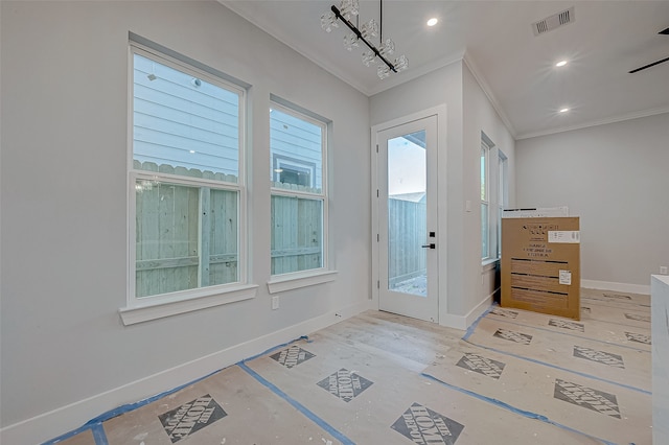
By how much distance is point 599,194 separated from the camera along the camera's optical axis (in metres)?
4.71

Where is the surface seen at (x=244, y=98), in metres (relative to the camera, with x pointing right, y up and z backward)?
(-0.79, 1.08, -2.41)

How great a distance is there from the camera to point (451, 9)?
2.32 metres

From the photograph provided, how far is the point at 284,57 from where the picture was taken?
2648 mm

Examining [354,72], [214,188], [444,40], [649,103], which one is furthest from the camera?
[649,103]

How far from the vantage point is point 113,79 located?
1.66 m

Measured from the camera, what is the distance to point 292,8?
2.29 metres

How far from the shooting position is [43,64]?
56.9 inches

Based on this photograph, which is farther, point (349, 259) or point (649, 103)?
point (649, 103)

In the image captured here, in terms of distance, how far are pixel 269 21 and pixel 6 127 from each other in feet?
6.46

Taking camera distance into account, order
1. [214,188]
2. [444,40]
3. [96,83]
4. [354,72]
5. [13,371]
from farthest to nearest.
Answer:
[354,72], [444,40], [214,188], [96,83], [13,371]

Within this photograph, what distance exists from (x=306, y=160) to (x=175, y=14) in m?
1.56

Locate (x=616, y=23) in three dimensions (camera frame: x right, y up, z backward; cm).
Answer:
(252, 178, -248)

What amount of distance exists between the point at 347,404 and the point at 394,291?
74.2 inches

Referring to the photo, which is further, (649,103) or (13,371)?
(649,103)

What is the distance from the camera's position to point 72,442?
1.41 metres

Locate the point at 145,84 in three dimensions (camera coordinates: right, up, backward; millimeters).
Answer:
(-1302, 956, -1910)

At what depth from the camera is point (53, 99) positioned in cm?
147

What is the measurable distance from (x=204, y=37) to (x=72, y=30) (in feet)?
2.61

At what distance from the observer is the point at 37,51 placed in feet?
4.68

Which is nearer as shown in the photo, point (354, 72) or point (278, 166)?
point (278, 166)

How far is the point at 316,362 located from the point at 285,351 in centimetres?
34

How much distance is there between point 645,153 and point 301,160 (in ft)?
17.8
